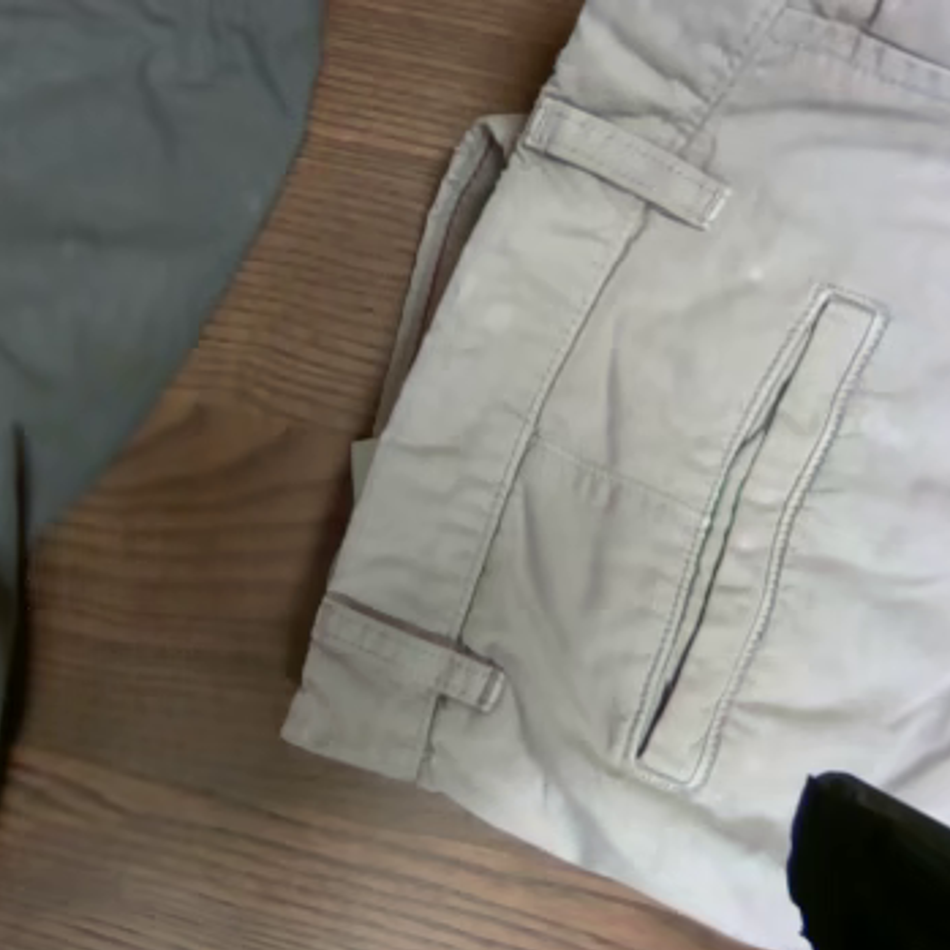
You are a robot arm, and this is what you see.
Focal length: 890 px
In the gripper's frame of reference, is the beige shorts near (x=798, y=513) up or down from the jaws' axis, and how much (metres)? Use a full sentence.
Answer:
The TCP, moving up or down in the gripper frame to center on the beige shorts near (x=798, y=513), needs to go 0.051m down.
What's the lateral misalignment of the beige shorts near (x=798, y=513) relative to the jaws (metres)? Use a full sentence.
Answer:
Measured sideways from the fingers, the position of the beige shorts near (x=798, y=513) is 0.128m to the right.
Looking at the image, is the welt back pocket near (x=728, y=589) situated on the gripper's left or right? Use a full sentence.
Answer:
The welt back pocket near (x=728, y=589) is positioned to the gripper's right.
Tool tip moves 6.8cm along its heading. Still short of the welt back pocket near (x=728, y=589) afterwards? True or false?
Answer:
true
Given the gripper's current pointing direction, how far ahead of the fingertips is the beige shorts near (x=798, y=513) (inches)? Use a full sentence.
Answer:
The axial distance from the jaws to the beige shorts near (x=798, y=513) is 6.5in.
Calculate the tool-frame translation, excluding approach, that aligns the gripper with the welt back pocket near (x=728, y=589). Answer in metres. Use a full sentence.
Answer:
The sideways and vertical offset from the gripper's axis to the welt back pocket near (x=728, y=589) is 0.105m to the right and 0.070m down.
